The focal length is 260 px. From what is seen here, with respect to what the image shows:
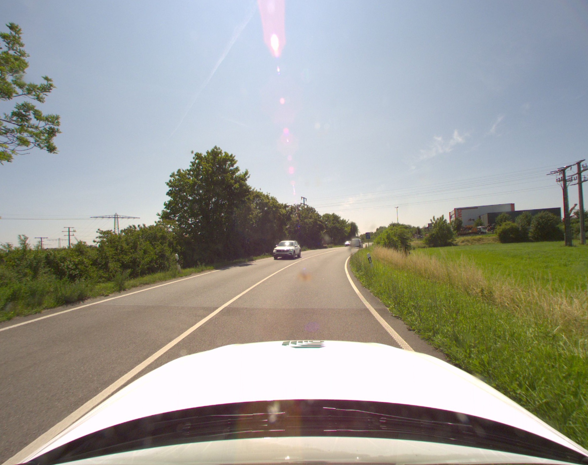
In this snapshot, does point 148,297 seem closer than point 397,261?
Yes

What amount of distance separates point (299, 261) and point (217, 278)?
963 cm

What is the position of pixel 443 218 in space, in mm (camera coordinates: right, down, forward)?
(45069, -4243, 77210)

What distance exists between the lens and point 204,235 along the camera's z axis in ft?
61.8

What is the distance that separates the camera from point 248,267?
1569 cm

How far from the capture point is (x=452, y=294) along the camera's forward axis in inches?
199

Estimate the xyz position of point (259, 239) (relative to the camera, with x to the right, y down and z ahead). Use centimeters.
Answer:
(-413, 87, 3059)

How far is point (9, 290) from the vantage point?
587 centimetres

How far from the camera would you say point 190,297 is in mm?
7303

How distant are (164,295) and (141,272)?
18.0ft

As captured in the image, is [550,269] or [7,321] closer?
[7,321]

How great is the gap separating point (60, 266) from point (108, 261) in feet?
5.69

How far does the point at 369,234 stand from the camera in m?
35.1

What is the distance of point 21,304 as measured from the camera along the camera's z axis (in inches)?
238

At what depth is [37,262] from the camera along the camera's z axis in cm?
820

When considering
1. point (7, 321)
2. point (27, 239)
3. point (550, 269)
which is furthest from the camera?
point (550, 269)

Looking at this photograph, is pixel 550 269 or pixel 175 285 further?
pixel 550 269

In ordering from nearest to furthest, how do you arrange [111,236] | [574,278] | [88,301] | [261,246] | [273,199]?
[88,301] → [111,236] → [574,278] → [261,246] → [273,199]

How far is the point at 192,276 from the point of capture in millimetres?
11940

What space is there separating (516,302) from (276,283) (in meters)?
6.85

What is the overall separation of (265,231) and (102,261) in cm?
2108

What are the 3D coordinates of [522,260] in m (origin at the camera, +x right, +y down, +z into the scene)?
(22.38, 2.67, 24.76)

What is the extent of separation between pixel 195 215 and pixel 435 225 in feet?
258
